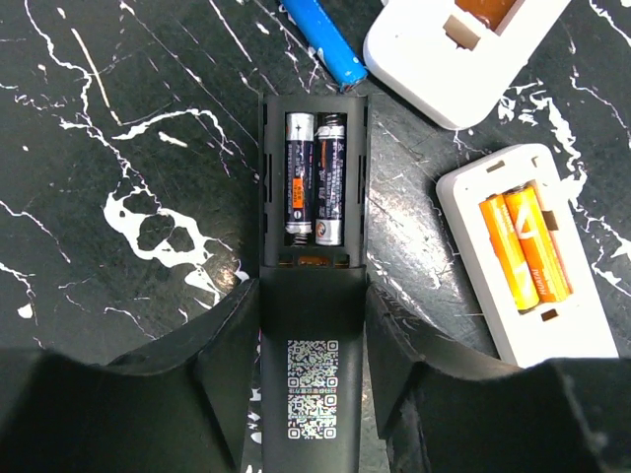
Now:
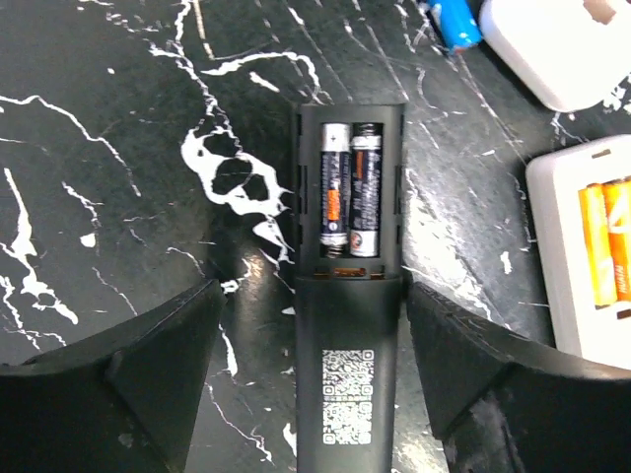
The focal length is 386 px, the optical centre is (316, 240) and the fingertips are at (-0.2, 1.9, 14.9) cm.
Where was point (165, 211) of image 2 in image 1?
[96, 273]
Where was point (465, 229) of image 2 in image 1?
[391, 250]
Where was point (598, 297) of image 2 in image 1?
[521, 301]
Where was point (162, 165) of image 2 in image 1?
[87, 230]
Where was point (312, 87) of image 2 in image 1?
[218, 138]
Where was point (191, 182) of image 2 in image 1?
[118, 243]
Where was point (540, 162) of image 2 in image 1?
[445, 179]
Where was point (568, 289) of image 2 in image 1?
[489, 296]
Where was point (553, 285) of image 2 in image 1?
[480, 294]
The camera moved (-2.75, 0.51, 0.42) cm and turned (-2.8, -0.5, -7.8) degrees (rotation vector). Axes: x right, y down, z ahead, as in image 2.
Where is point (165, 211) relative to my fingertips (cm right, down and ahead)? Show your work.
Match in image 1: (96, 273)
Lens distortion: small
With the camera's turn undone = (96, 273) rotated by (2.8, 0.5, 7.8) degrees = (100, 224)
Parallax in x = 100 - 165 = -65 px
Pixels from centre = 100 - 316 = -216 px
Depth = (focal length × move right - pixels from centre × move ahead) / parallax = (386 × (-2.75) - (-216) × 0.42) / (-65) = (-1061.5 - (-90.72)) / (-65) = -970.78 / (-65) = 14.9 cm
Right of the camera = (x - centre x) × depth / focal length = (165 - 316) × 14.9 / 386 = -5.8 cm
Down from the camera = (y - centre y) × depth / focal length = (211 - 240) × 14.9 / 386 = -1.1 cm
From the fingertips = (right, down, depth) - fingertips = (-5.8, -1.1, 14.9) - (-0.2, 1.9, 14.9) = (-5.6, -3.0, 0.0) cm
Between the fingers? no
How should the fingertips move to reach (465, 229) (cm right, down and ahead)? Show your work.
Match in image 1: (391, 250)
Lens distortion: small
With the camera's turn undone = (391, 250) rotated by (2.8, 0.5, 7.8) degrees = (394, 242)
Parallax in x = 394 - 465 = -71 px
Pixels from centre = 394 - 316 = 78 px
Depth = (focal length × move right - pixels from centre × move ahead) / parallax = (386 × (-2.75) - 78 × 0.42) / (-71) = (-1061.5 - 32.76) / (-71) = -1094.26 / (-71) = 15.4 cm
Right of the camera = (x - centre x) × depth / focal length = (465 - 316) × 15.4 / 386 = 5.9 cm
Down from the camera = (y - centre y) × depth / focal length = (229 - 240) × 15.4 / 386 = -0.4 cm
From the fingertips = (right, down, depth) - fingertips = (5.9, -0.4, 15.4) - (-0.2, 1.9, 14.9) = (6.1, -2.3, 0.5) cm
Between the fingers? no
